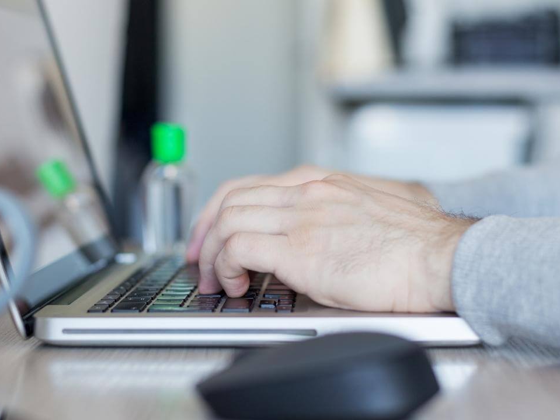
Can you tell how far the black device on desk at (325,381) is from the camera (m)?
0.454
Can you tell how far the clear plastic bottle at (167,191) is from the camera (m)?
0.992
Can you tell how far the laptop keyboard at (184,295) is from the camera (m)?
0.621
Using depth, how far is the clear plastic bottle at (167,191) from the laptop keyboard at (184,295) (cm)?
38.3
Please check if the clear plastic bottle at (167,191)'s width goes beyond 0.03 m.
Yes.
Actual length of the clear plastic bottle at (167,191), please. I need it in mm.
113
